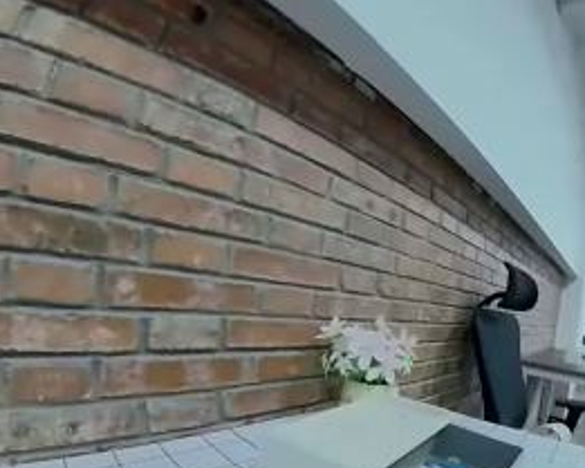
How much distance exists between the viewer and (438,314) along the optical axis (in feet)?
3.14

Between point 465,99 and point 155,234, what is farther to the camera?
point 465,99

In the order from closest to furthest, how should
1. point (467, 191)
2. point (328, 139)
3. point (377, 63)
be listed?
point (377, 63) → point (328, 139) → point (467, 191)

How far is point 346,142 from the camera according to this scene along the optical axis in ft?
2.44

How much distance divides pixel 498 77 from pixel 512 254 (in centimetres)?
85.3

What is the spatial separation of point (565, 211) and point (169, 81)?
6.931 feet

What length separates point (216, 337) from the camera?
22.13 inches

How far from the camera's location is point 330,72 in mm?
714

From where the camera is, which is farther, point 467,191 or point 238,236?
point 467,191

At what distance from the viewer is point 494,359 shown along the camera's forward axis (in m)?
0.92

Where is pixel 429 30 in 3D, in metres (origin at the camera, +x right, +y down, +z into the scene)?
(0.250, -0.458, 0.681)

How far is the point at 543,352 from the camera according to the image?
64.14 inches

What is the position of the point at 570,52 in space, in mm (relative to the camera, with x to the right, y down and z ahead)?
(1654, -1370, 1719)

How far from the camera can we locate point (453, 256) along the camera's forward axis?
3.347 feet

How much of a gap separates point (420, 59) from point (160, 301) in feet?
2.10

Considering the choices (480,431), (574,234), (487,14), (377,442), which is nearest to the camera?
(377,442)

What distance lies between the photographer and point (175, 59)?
53.8 centimetres

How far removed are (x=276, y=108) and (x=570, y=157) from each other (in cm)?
205.0

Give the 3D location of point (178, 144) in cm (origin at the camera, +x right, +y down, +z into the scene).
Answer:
(-16.9, -13.1, 54.4)

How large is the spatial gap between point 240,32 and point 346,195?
1.190 ft

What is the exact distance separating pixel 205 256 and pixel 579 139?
8.970 ft

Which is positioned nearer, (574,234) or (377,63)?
(377,63)

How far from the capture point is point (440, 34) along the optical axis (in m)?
0.71
